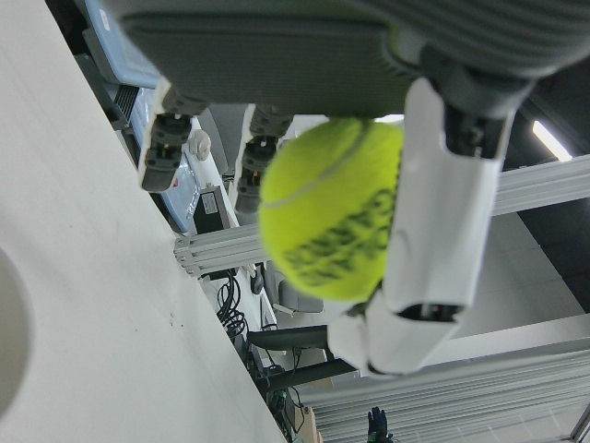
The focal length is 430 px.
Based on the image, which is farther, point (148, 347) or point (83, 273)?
point (148, 347)

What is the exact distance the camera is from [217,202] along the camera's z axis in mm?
1074

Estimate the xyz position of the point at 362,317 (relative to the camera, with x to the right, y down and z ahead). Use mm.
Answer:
(16, 24, 105)

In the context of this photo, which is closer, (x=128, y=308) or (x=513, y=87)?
(x=513, y=87)

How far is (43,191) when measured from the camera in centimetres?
38.6

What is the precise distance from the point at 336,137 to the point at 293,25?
3.9cm

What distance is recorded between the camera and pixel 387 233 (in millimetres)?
116

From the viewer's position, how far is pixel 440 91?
75mm

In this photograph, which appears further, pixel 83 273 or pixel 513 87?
pixel 83 273

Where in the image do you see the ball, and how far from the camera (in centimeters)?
(334, 217), 11.5 centimeters

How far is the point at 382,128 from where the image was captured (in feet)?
0.37

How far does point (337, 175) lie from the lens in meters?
0.11

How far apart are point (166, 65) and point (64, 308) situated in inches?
14.13

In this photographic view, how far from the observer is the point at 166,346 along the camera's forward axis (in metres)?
0.57

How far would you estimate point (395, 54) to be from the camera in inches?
3.29

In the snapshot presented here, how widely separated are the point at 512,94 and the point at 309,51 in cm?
3.8

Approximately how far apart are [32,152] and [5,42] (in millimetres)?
98

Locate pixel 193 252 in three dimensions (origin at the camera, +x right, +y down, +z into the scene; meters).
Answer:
(-0.161, 0.051, 0.664)
